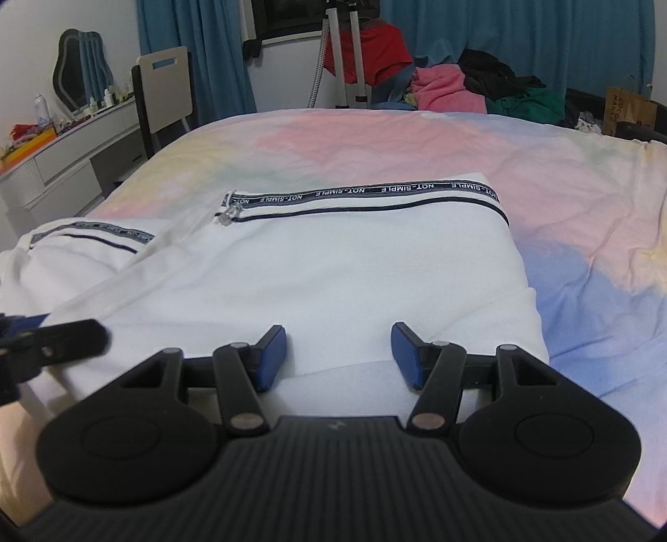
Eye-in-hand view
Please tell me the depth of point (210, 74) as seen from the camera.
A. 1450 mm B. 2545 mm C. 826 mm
A
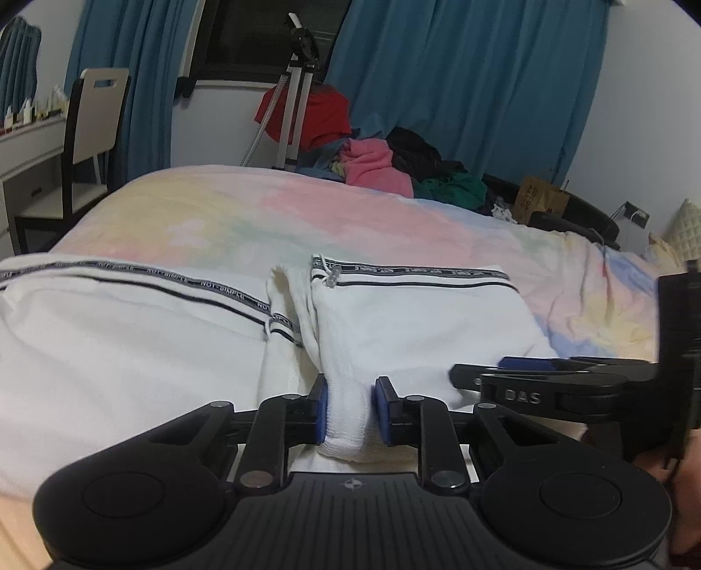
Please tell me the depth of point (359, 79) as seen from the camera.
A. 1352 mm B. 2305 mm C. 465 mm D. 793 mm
A
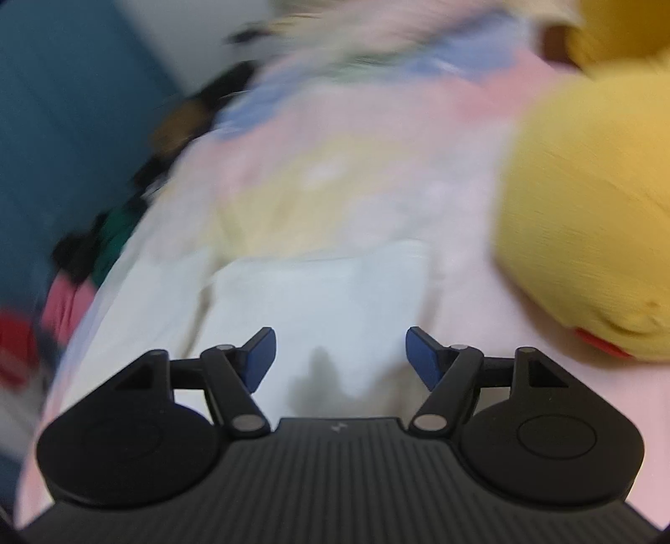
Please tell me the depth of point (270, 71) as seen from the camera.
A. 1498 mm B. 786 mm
B
